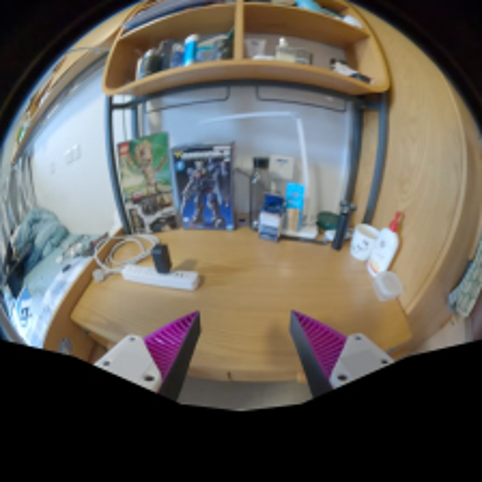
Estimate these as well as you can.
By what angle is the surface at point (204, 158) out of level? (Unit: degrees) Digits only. 87
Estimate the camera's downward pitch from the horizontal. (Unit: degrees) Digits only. 34
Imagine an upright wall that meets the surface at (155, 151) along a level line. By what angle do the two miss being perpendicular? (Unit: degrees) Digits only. 84
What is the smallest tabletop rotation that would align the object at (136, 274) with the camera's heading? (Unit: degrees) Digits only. 85
